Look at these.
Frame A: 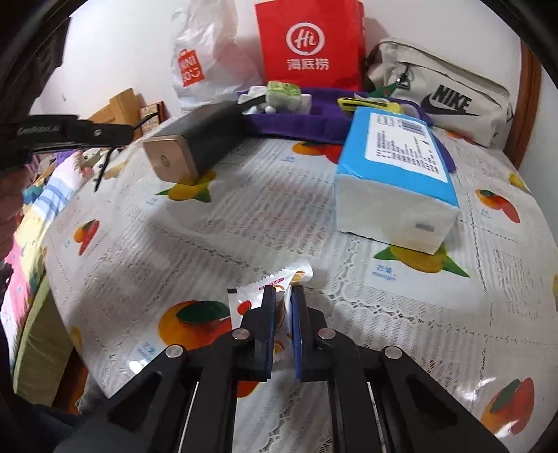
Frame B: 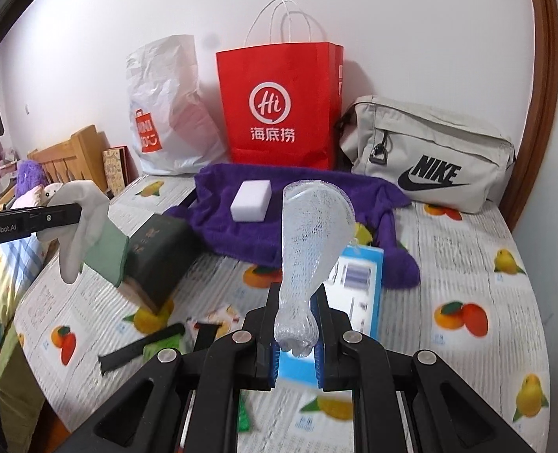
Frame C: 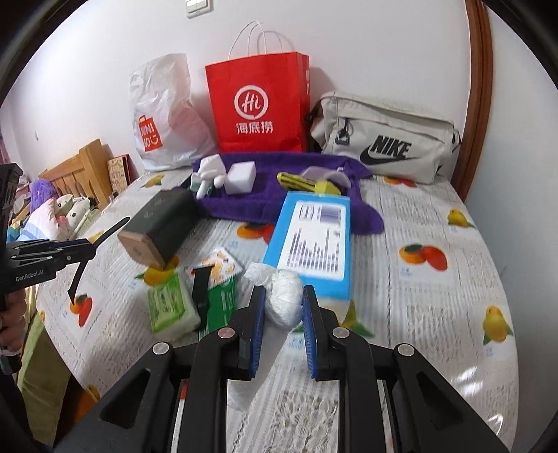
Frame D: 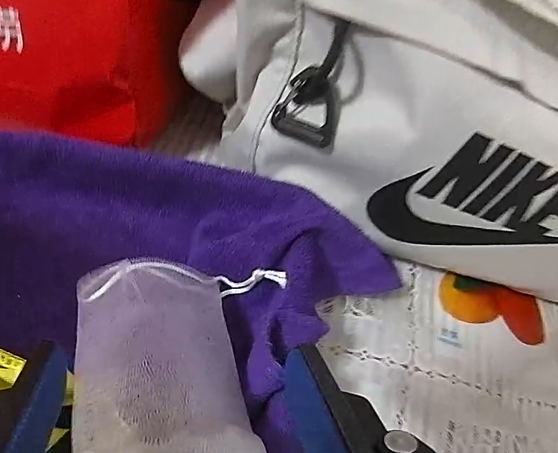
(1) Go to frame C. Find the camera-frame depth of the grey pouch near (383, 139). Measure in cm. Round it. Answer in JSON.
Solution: {"value_cm": 39}
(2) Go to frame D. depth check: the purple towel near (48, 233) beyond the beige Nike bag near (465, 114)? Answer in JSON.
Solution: {"value": true}
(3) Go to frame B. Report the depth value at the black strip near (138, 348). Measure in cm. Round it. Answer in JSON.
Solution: {"value_cm": 23}
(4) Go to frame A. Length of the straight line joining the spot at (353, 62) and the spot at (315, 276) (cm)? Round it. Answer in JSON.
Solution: {"value_cm": 45}
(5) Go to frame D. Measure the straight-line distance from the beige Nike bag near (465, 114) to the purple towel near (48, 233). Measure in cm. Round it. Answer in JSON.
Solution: {"value_cm": 22}
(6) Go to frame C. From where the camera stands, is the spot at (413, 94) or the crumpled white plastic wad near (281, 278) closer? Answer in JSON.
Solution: {"value": "crumpled white plastic wad near (281, 278)"}
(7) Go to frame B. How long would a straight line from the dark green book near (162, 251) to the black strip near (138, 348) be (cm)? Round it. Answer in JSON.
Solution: {"value_cm": 12}
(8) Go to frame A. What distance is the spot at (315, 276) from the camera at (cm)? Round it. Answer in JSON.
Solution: {"value_cm": 14}
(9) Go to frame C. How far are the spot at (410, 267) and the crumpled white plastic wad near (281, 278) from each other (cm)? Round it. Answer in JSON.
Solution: {"value_cm": 23}
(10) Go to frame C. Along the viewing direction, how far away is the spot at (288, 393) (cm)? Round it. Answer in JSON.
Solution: {"value_cm": 16}
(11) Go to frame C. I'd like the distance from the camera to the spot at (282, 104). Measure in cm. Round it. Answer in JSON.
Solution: {"value_cm": 41}
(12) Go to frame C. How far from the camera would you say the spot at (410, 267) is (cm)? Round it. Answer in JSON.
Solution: {"value_cm": 26}
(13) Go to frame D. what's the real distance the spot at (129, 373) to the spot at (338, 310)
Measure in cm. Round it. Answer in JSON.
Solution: {"value_cm": 13}
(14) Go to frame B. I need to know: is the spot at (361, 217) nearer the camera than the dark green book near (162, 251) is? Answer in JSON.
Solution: {"value": false}
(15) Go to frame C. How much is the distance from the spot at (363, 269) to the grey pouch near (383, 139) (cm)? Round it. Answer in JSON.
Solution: {"value_cm": 30}
